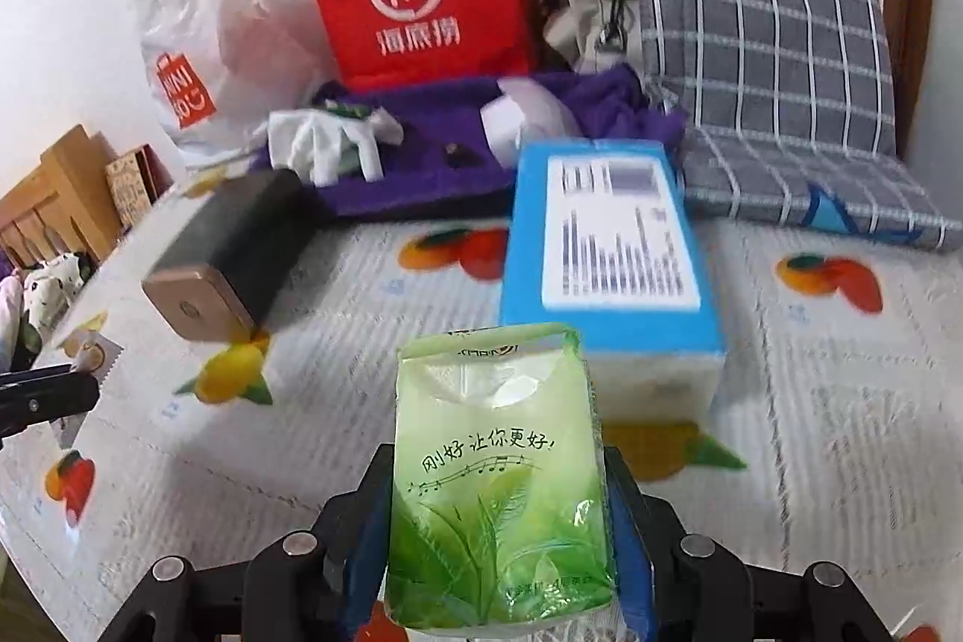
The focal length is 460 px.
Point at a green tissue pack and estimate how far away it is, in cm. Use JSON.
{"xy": [499, 547], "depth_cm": 9.2}
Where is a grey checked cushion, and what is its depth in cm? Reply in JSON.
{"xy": [765, 39], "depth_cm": 29.3}
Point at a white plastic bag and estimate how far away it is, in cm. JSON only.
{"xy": [222, 65], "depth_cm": 36.6}
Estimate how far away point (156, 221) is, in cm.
43.7
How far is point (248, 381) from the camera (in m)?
0.252
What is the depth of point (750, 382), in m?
0.206
